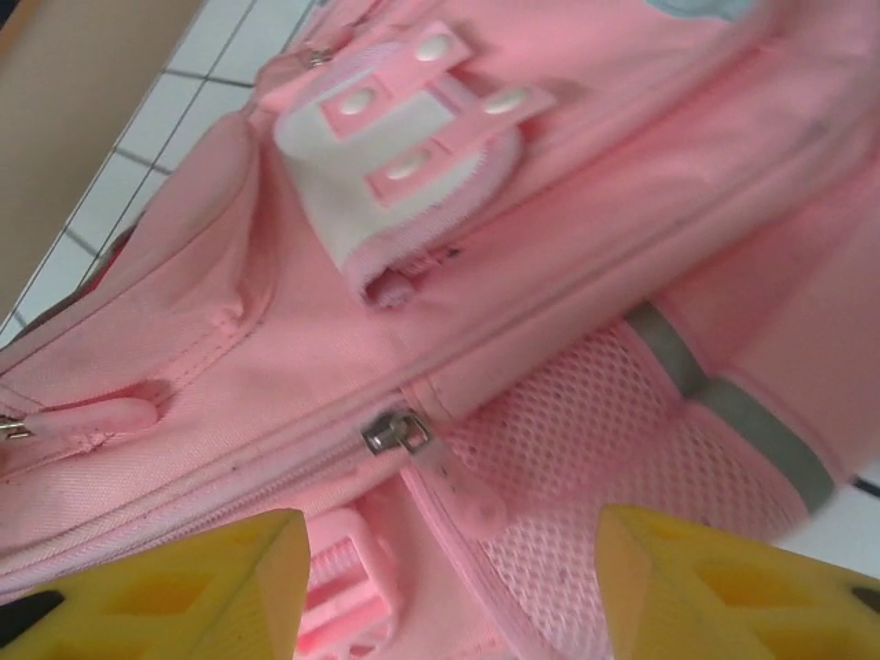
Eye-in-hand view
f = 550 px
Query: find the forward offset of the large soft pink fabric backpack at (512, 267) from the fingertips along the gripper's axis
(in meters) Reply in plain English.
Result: Ignoring sideways offset, the large soft pink fabric backpack at (512, 267) is ahead of the fingertips along the tool axis by 0.073 meters.
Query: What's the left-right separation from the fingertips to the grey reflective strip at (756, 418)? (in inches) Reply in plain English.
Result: For the fingers to line up with the grey reflective strip at (756, 418), the hand should shift 3.1 inches right.
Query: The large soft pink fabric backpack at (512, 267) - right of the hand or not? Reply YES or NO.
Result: YES.
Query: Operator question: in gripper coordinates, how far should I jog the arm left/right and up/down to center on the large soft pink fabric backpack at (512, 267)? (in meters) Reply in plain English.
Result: The sideways and vertical offset from the gripper's axis to the large soft pink fabric backpack at (512, 267) is 0.017 meters right and 0.023 meters up.
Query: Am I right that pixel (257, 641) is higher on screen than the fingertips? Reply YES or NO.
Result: NO.
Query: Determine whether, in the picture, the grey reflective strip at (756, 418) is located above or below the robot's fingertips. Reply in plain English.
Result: In the picture, the grey reflective strip at (756, 418) is above the robot's fingertips.
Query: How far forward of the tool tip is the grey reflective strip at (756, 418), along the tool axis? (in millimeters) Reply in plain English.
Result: Counting only the direction the gripper points, the grey reflective strip at (756, 418) is ahead of the jaw tips by 44 millimeters.
